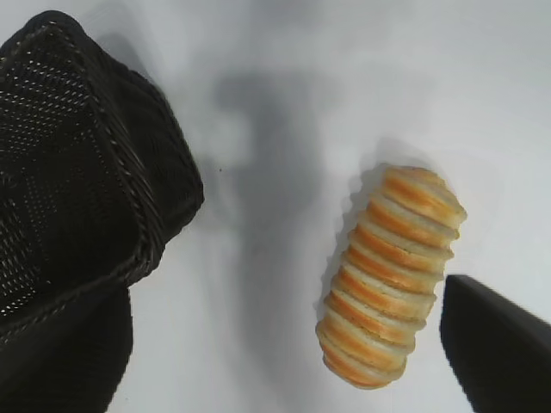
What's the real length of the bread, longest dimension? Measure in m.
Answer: 0.138 m
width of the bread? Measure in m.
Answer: 0.061 m
